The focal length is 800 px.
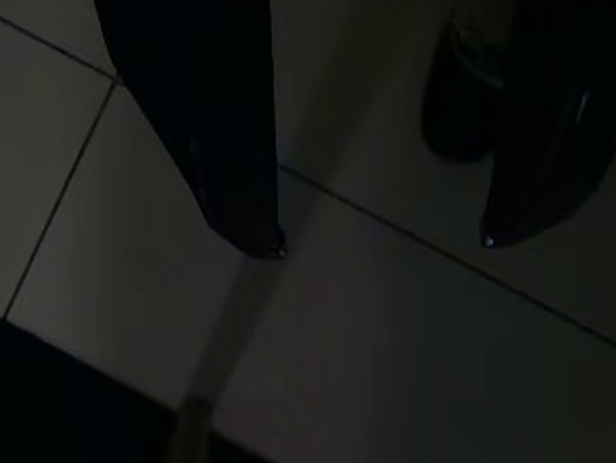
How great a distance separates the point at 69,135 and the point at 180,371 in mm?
229

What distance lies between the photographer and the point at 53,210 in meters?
0.717

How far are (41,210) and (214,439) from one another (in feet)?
0.844

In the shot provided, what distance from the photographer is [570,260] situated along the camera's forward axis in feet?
2.191

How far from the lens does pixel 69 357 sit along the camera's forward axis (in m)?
0.709

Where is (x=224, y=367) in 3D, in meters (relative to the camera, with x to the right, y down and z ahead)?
(-0.075, 0.121, 0.697)

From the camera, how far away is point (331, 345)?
2.258 feet

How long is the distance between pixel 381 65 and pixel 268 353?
0.263 m

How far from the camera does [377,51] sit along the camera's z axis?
686 millimetres

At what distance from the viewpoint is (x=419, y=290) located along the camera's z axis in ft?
2.233

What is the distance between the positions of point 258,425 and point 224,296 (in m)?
0.119

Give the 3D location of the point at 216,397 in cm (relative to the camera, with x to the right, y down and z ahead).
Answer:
(-8.2, 14.8, 69.7)

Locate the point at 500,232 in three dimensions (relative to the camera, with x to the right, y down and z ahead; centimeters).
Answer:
(2.5, 0.0, 10.5)

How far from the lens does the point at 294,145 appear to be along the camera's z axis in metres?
0.695

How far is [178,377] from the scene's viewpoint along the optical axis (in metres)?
0.701

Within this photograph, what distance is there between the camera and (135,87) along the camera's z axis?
0.257 ft

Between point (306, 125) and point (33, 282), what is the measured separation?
11.10 inches

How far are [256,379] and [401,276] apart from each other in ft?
0.512
